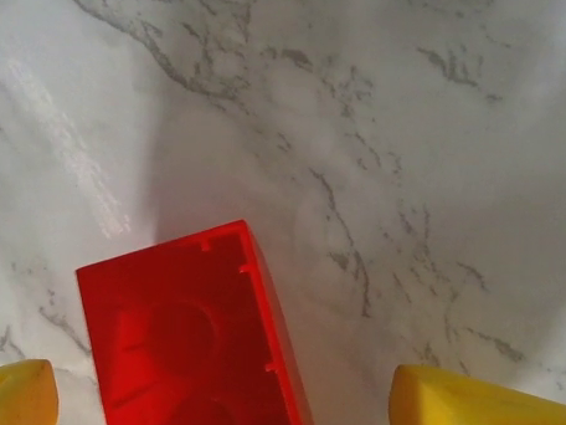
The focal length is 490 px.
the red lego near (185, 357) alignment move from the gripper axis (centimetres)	0.6 to the left, 1.5 up
